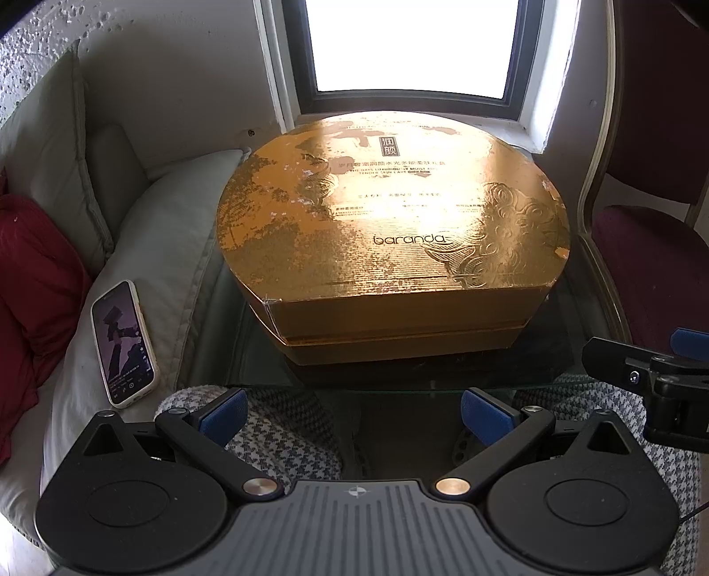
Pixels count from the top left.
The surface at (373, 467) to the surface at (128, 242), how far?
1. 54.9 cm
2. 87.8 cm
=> 1.
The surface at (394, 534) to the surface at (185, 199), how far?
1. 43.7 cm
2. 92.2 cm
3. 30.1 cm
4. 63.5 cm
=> 4.
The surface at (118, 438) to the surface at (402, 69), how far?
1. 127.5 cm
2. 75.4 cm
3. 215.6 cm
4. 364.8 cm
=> 2.
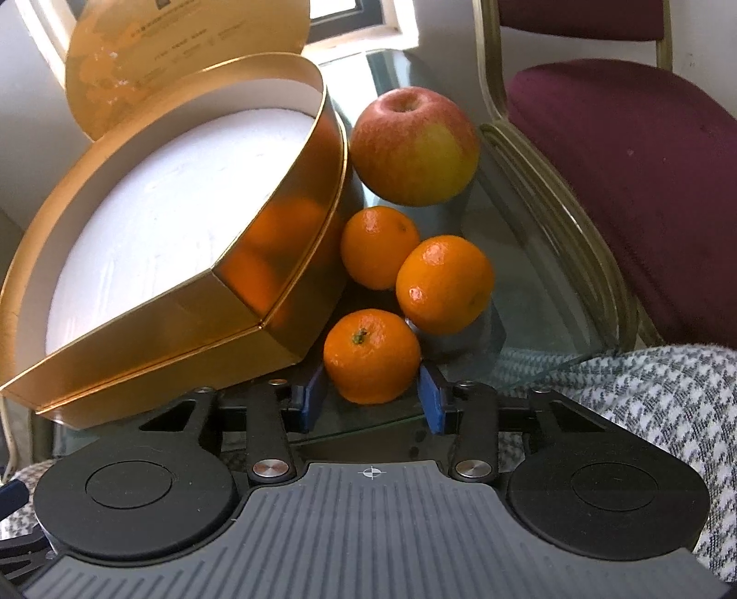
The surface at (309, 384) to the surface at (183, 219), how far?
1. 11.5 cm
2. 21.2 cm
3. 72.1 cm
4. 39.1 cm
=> 2.
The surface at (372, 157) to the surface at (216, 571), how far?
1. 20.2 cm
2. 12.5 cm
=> 1.
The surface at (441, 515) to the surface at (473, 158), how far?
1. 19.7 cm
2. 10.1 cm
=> 1.
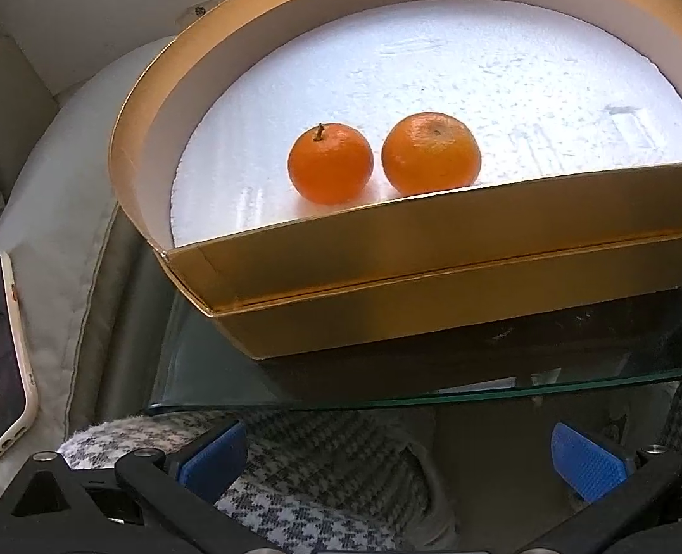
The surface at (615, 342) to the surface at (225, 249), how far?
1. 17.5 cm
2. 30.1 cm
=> 1.
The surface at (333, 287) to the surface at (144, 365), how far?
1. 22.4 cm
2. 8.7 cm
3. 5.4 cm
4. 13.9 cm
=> 1.
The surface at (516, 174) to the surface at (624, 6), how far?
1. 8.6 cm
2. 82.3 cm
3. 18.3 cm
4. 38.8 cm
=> 3.
